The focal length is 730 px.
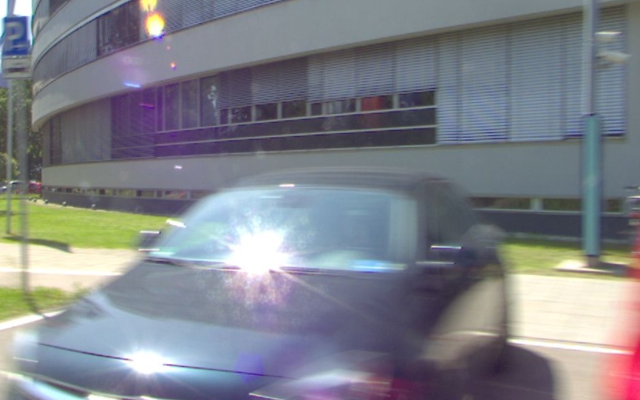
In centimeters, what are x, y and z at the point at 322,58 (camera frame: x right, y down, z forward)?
(1, -392, 2096)

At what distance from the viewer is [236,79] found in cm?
2352

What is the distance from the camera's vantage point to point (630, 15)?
16065 millimetres

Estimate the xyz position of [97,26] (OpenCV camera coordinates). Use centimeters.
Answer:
(-956, -718, 3005)

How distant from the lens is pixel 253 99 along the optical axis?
23.0 metres

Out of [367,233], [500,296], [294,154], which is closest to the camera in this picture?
[500,296]

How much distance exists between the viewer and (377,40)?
18904 mm

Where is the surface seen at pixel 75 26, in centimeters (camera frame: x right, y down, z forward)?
(-1142, -778, 3239)

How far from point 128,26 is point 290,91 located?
9409 mm

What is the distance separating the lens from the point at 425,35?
18.3m

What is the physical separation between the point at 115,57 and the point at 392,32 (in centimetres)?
1403

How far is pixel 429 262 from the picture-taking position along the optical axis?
11.8 ft

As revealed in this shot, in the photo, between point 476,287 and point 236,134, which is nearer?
point 476,287

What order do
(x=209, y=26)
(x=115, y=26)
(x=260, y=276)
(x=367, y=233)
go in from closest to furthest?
1. (x=260, y=276)
2. (x=367, y=233)
3. (x=209, y=26)
4. (x=115, y=26)

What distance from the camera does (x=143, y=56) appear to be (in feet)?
87.1

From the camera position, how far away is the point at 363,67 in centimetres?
2007

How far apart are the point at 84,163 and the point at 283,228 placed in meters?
30.7

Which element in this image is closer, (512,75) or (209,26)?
(512,75)

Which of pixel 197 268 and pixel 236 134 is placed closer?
pixel 197 268

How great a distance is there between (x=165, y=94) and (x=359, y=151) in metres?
9.97

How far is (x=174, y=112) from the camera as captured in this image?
2700cm

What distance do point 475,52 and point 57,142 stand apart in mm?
28363

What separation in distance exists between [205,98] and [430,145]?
31.5 feet
